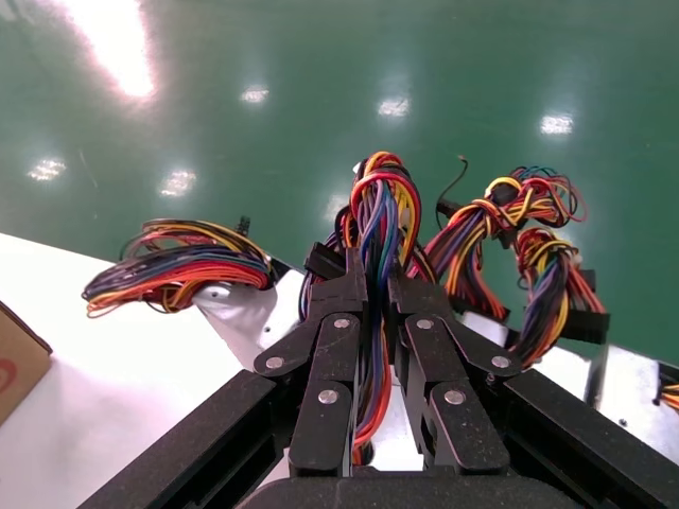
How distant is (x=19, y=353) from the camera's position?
43.6 cm

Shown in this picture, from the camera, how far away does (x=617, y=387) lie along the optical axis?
0.27 meters

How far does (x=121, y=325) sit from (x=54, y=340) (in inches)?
2.77

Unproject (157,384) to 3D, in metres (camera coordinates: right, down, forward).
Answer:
(-0.178, 0.127, 0.450)

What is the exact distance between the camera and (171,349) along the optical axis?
47.2 centimetres

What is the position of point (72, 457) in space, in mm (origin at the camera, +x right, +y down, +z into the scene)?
(-240, 183, 411)

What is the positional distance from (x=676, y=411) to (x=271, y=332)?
24.5 centimetres

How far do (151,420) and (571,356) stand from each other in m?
0.36

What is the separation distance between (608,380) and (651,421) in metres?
0.03

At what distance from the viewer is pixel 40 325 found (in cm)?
50.0

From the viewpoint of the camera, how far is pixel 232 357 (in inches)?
18.12

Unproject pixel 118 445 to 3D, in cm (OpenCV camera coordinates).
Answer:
(-20.0, 17.3, 41.4)

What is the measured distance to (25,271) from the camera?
1.796 feet

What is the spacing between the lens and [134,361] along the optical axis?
46.7 centimetres

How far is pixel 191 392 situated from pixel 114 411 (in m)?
0.07

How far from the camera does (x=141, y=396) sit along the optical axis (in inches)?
17.44

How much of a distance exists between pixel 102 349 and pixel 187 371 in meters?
0.10

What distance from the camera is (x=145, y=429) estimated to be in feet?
1.38
